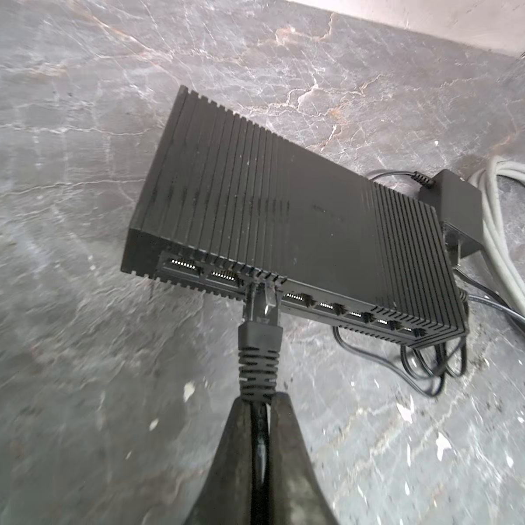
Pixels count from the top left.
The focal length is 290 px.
Question: After applying np.flipud to the image, which would appear higher, the plug or the switch?
Answer: The plug

Question: If you read the image row by row starting at the top edge, which of the switch or the plug comes up first?
Answer: The switch

